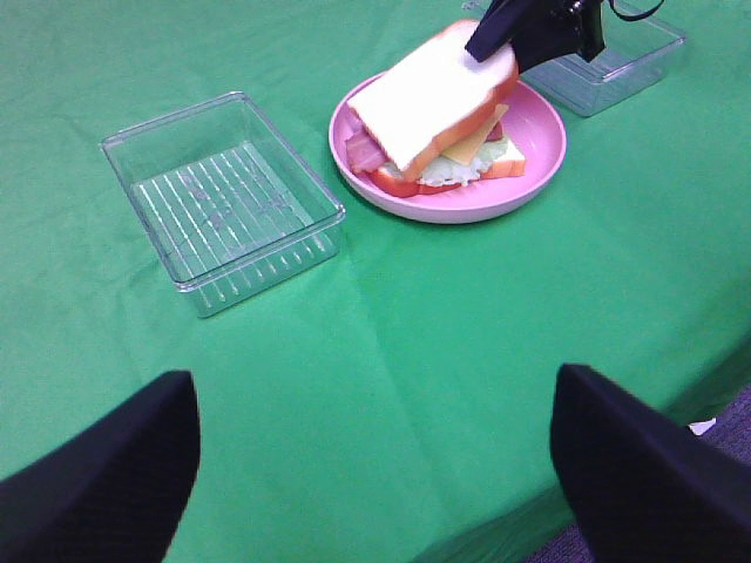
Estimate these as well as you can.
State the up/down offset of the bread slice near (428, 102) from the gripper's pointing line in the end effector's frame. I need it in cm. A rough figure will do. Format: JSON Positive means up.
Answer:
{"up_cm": 2}
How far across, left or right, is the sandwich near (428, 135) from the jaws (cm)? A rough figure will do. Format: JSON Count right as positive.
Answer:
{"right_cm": 5}
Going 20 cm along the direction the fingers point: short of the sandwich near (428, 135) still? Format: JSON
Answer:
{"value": true}
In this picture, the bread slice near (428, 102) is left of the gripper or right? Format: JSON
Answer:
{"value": "right"}
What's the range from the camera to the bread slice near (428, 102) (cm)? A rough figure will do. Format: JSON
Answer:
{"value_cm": 47}
